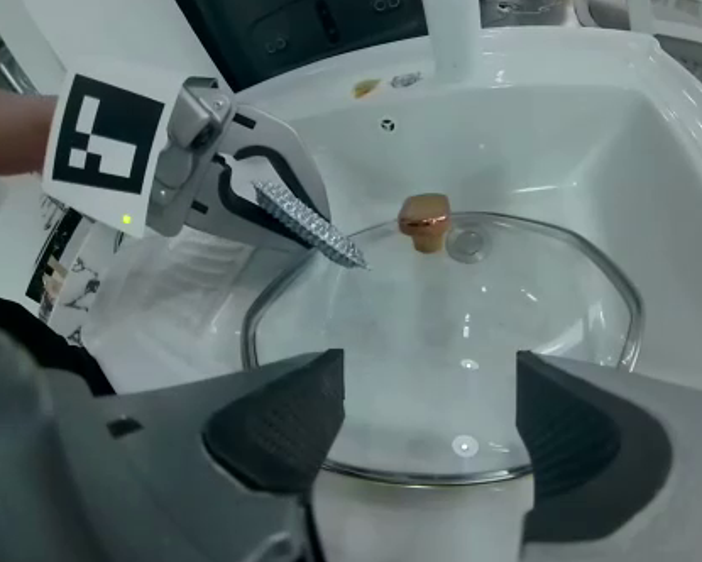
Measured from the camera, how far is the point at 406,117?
9.75 inches

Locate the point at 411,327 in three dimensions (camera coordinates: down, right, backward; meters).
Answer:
(0.055, 0.068, -0.290)

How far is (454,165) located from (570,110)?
0.154 meters

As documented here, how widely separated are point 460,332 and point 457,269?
0.078 meters

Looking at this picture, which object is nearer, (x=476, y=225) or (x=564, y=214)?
(x=564, y=214)

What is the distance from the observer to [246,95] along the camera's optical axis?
393 mm

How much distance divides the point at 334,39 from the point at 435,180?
14.16 inches

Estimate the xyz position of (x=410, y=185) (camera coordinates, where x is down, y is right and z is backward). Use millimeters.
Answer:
(-130, 77, -324)

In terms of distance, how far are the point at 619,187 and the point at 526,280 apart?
0.489ft

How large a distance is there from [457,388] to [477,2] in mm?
387

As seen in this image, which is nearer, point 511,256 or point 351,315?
point 511,256

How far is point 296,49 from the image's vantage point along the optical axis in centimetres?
38.9

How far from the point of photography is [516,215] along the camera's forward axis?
0.265m

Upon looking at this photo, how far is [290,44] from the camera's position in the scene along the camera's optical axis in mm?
380

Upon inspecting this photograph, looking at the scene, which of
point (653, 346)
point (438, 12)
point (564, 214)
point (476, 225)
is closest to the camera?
point (653, 346)

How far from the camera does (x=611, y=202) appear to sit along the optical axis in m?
0.167

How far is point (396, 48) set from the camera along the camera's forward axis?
0.245 metres

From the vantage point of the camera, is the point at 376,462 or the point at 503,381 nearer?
the point at 503,381

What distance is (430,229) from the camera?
15.4 centimetres

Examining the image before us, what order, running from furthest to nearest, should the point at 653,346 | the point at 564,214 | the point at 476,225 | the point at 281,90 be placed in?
1. the point at 281,90
2. the point at 476,225
3. the point at 564,214
4. the point at 653,346

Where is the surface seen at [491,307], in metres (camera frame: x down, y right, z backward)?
(0.034, 0.152, -0.255)

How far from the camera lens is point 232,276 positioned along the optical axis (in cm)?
26.7

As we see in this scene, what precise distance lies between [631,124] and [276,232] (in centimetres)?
35.7
